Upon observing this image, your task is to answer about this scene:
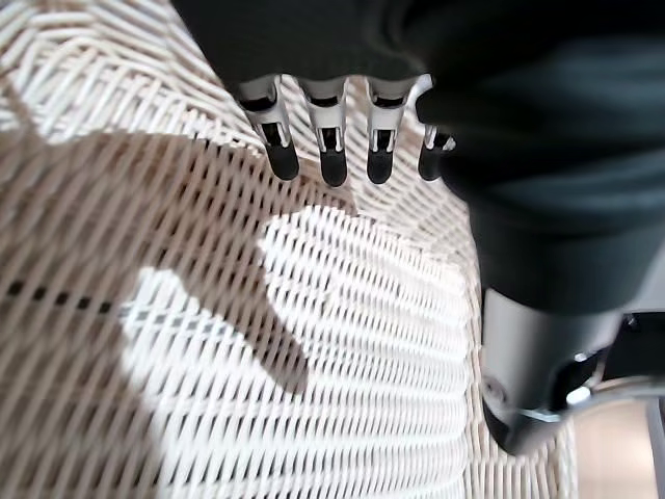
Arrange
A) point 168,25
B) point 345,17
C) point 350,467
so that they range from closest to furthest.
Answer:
1. point 345,17
2. point 168,25
3. point 350,467

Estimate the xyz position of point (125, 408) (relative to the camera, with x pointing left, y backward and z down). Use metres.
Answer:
(0.074, -0.112, 0.048)

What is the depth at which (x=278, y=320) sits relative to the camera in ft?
0.513

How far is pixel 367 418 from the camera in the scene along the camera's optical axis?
0.180 metres

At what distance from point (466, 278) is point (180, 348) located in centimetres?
22.1

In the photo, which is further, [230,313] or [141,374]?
[230,313]

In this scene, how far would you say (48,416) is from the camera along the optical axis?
10.0 cm

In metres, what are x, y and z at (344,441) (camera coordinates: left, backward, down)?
(-0.003, -0.168, 0.090)

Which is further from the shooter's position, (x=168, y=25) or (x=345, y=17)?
(x=168, y=25)

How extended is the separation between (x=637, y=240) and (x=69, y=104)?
16.5 centimetres

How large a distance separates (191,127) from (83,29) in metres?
0.046

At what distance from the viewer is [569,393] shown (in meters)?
0.070

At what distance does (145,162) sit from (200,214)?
0.090 feet

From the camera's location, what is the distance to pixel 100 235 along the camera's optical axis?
0.116m

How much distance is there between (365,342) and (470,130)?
0.151 meters

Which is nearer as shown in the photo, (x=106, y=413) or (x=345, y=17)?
(x=345, y=17)

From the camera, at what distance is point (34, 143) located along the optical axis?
108 millimetres

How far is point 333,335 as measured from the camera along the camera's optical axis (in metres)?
0.175

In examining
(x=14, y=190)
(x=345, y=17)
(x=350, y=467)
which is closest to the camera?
(x=345, y=17)

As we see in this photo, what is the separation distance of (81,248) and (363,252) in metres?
0.137

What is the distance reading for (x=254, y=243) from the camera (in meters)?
0.155

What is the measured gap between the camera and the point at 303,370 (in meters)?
0.160

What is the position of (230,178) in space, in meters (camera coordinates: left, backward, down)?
(0.051, -0.153, -0.042)
